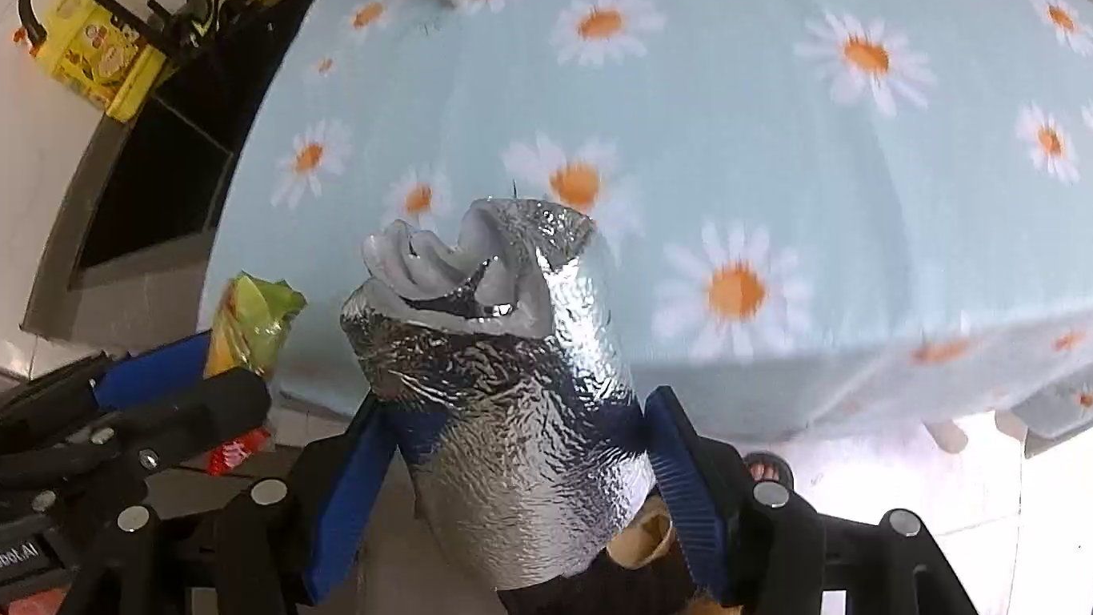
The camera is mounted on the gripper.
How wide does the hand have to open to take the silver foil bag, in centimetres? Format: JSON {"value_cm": 5.0}
